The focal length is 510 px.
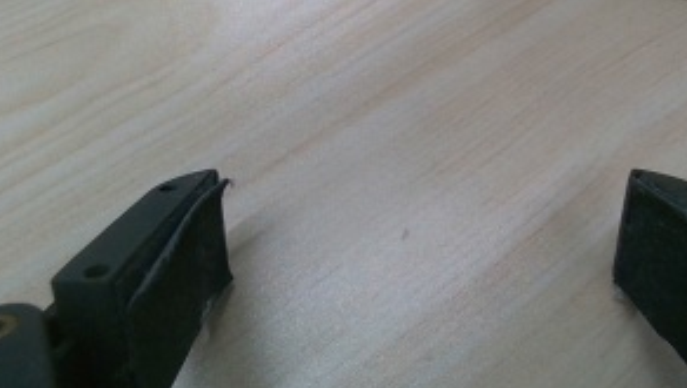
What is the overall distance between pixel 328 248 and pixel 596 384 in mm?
57

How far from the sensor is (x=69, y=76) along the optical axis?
13.1cm

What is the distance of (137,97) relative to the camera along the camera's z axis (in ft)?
0.416

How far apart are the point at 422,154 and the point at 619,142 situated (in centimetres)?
4.7

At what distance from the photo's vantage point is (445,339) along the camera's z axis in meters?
0.098

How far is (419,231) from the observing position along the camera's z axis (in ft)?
0.354

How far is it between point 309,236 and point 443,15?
0.235ft

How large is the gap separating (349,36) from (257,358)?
0.082 meters

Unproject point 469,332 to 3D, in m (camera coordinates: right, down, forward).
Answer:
(0.024, 0.027, 0.098)

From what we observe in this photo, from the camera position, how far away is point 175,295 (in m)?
0.075

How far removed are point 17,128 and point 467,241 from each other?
0.355 feet

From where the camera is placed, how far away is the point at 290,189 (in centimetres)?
11.4

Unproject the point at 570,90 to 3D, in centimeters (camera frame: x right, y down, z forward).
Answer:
(5.6, -2.6, 12.2)

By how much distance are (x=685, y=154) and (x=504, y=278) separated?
0.054m

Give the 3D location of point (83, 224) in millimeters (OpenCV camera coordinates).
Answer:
(-55, 6, 112)

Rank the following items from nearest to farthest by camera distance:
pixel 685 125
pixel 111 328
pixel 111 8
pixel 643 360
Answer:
pixel 111 328
pixel 643 360
pixel 685 125
pixel 111 8

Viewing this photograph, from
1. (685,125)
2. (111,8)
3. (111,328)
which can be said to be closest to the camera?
(111,328)

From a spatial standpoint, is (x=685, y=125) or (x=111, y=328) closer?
(x=111, y=328)

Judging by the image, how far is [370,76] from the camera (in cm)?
12.7

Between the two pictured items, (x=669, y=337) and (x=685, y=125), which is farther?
(x=685, y=125)

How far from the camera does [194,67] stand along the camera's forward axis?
5.13 inches

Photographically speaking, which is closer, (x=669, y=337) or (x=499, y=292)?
(x=669, y=337)

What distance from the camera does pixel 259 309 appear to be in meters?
0.102
